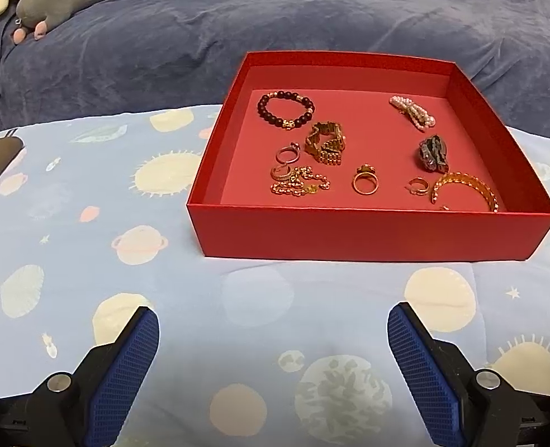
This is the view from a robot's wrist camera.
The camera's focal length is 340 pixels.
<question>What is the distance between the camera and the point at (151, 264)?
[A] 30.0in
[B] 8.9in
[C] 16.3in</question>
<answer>B</answer>
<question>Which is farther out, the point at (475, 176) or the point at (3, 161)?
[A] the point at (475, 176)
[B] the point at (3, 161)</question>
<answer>B</answer>
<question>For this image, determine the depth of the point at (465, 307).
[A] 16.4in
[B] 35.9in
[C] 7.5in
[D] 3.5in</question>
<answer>C</answer>
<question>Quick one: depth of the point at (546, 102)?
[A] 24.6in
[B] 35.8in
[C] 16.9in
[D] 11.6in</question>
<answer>A</answer>
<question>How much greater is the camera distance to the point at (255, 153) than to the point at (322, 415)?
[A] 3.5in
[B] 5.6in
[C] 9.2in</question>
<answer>B</answer>
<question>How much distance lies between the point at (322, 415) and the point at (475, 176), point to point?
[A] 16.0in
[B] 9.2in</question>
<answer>B</answer>
